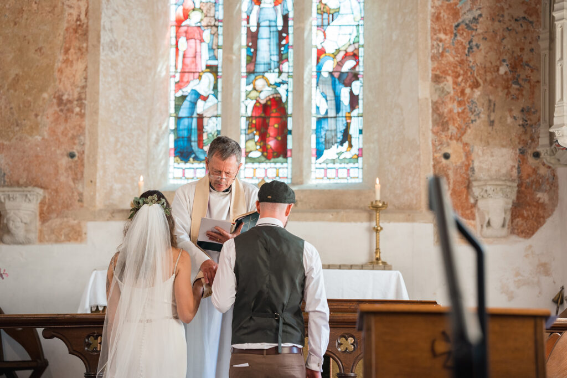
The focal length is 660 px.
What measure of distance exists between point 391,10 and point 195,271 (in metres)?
5.00

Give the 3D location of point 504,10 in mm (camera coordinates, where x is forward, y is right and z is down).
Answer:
(7301, 2445, -1977)

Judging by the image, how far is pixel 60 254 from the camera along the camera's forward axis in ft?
23.8

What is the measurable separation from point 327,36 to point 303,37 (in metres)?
0.34

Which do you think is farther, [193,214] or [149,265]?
[193,214]

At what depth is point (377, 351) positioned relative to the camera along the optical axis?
2.15 metres

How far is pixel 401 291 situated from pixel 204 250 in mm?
2841

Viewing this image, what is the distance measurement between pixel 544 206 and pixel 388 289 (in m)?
1.99

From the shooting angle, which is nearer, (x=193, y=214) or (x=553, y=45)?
(x=193, y=214)

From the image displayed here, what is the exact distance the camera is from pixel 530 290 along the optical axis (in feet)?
22.6

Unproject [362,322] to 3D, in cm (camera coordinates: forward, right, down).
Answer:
(230, 28, 47)

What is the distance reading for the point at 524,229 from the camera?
697cm

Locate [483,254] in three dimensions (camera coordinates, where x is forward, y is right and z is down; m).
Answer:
(1.79, 0.54, 0.18)

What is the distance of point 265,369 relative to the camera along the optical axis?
3.07 m

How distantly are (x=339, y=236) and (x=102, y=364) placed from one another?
4.02m

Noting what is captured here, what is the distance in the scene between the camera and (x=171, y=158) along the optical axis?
27.2ft

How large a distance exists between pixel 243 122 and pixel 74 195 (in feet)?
7.39

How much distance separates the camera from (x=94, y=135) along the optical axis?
750cm

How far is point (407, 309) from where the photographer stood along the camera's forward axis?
213cm

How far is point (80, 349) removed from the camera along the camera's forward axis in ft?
13.4

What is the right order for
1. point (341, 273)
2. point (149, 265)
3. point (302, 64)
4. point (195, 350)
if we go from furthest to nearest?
1. point (302, 64)
2. point (341, 273)
3. point (195, 350)
4. point (149, 265)

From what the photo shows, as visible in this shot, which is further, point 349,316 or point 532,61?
point 532,61

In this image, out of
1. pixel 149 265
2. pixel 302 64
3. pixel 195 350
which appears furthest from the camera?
pixel 302 64
